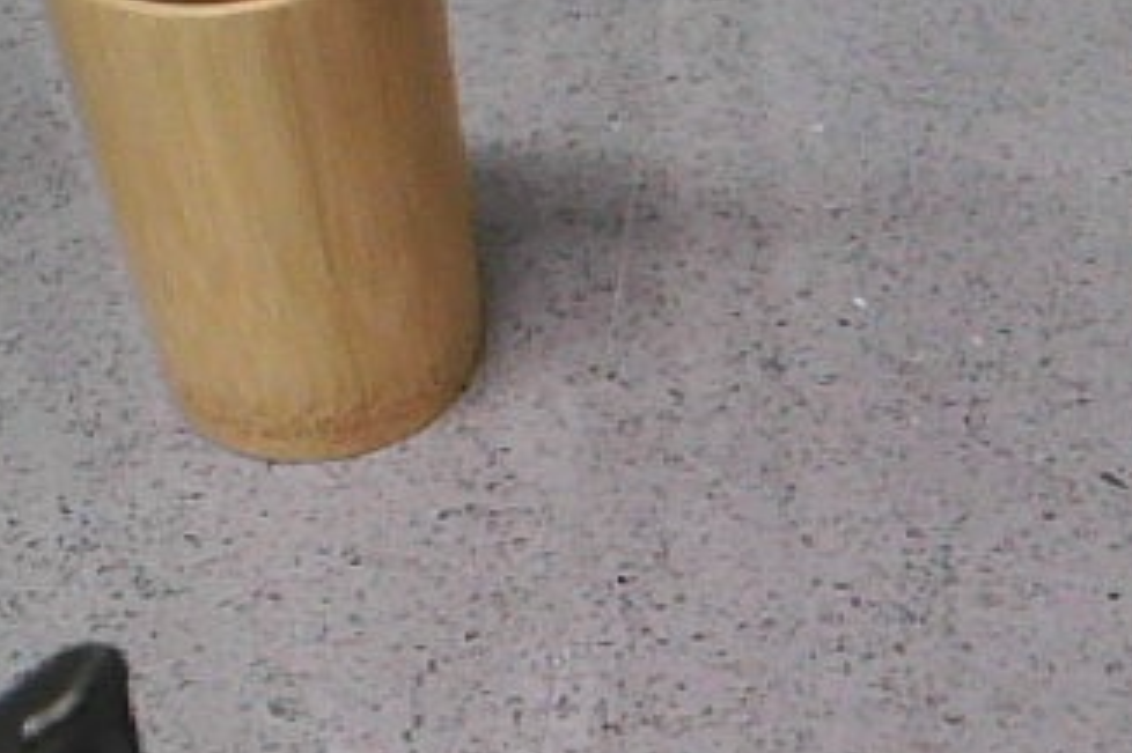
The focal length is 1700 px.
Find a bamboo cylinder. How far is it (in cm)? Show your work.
Pixel: (262, 91)
Opposite edges: (103, 178), (449, 73)
Size in the image = √((449 - 103)² + (178 - 73)²) = 362 px
True size ≈ 7.3 cm
Depth = focal length × true size / size in the image = 1700 × 7.3 / 362 = 34.3 cm
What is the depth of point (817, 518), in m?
0.386
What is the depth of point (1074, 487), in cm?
39.3
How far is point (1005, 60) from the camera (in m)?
0.511
